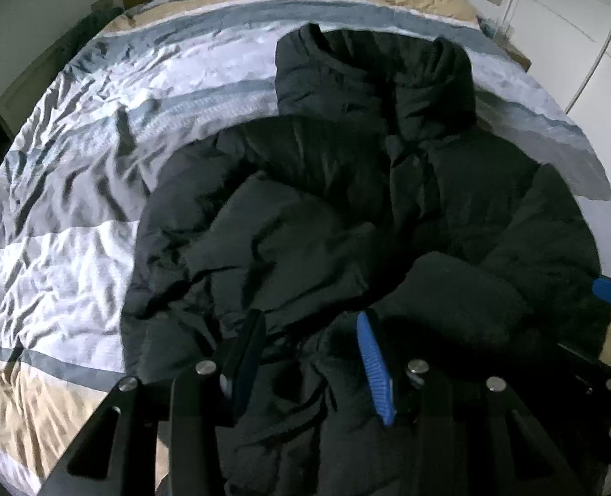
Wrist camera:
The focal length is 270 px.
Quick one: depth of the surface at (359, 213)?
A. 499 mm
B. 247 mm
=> B.
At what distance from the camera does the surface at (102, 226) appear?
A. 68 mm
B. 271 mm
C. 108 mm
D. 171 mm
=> B.
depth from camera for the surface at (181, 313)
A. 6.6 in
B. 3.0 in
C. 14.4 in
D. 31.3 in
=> A.
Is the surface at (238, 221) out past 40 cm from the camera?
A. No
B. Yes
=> A.
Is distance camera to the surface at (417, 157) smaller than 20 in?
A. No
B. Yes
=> B.
